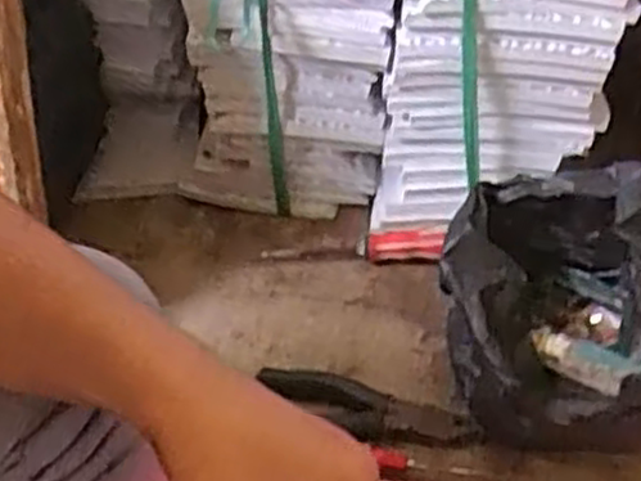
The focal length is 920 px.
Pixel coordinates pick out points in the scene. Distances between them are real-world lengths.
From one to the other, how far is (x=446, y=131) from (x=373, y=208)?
85 millimetres

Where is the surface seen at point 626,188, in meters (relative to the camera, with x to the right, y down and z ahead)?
(0.184, -0.031, 0.546)

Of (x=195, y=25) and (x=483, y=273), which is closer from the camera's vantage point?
(x=483, y=273)

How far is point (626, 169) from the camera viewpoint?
54.5cm

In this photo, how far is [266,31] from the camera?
0.65 metres

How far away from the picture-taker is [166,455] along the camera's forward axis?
0.39 m

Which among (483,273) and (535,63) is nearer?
(483,273)

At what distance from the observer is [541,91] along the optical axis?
26.03 inches

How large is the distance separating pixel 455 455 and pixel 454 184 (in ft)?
0.74

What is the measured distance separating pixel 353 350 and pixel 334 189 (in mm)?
153

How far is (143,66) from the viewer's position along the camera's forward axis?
2.578 ft

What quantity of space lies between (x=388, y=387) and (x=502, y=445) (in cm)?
8.6

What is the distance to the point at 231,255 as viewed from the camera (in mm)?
724

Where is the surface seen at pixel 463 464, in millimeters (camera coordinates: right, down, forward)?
(89, 139, 565)

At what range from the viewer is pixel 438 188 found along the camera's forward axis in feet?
2.32

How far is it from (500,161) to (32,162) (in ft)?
1.11

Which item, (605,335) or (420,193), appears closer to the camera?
(605,335)

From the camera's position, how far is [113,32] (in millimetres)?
775

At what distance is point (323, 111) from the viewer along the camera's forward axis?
0.70 m

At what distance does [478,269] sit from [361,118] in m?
0.19

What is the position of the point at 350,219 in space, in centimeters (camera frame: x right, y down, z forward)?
(2.5, -1.7, 76.1)
